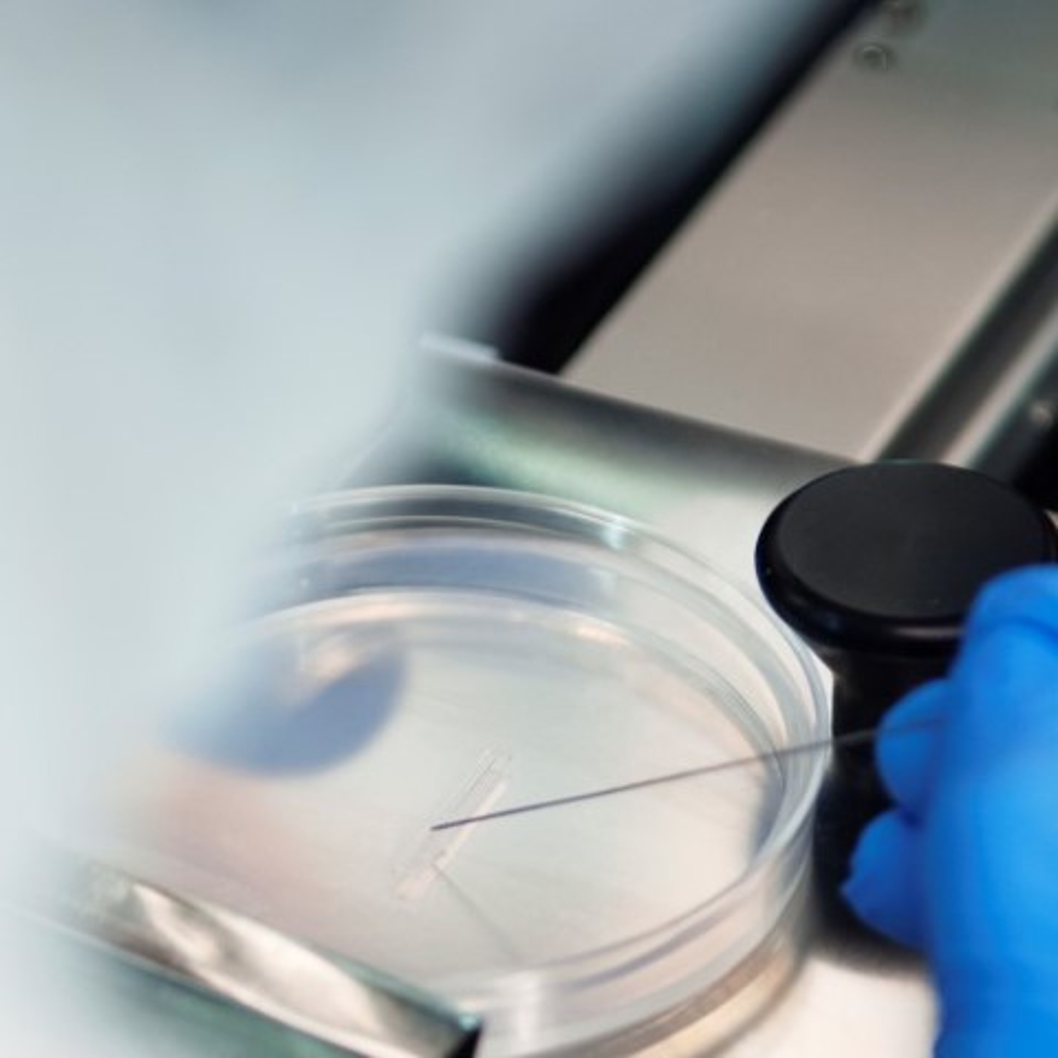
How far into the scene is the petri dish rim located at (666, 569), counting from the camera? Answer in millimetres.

About 403 millimetres

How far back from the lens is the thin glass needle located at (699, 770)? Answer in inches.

About 14.9 inches

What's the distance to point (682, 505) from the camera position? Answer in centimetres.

About 41.5 centimetres

